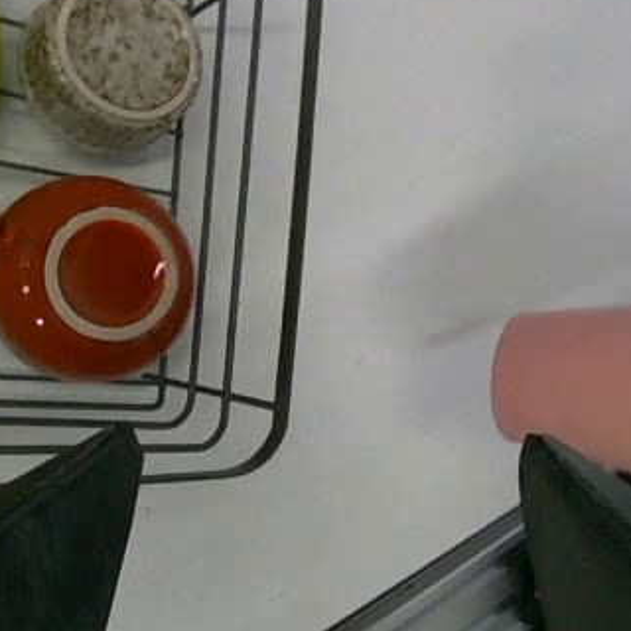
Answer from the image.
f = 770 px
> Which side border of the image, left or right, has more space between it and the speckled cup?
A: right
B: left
A
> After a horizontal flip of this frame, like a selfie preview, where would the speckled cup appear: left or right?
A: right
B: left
A
